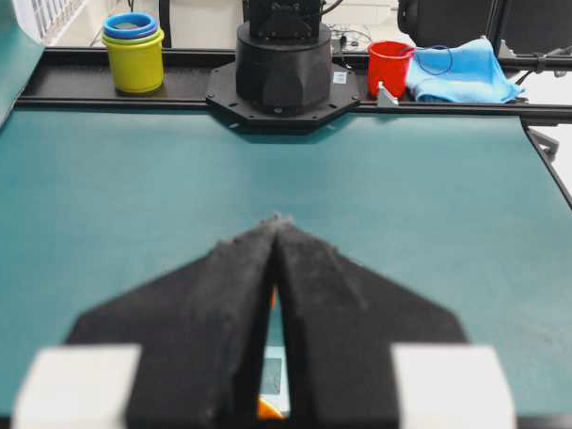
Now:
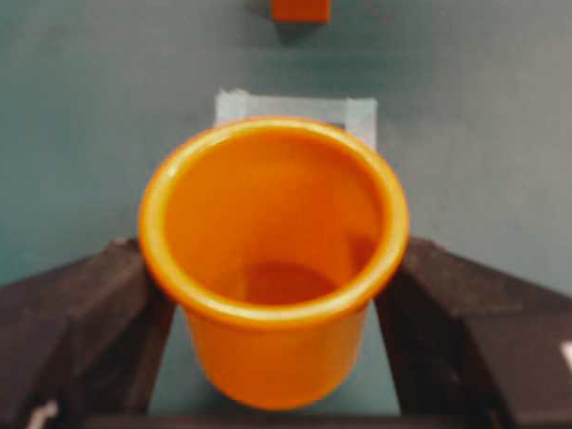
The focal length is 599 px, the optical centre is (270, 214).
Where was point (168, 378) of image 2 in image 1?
out of view
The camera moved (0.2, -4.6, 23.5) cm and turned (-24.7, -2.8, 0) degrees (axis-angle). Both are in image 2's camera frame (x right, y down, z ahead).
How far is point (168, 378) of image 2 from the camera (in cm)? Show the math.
Same point in image 1: out of view, so can't triangulate
Depth ≈ 18.4 cm
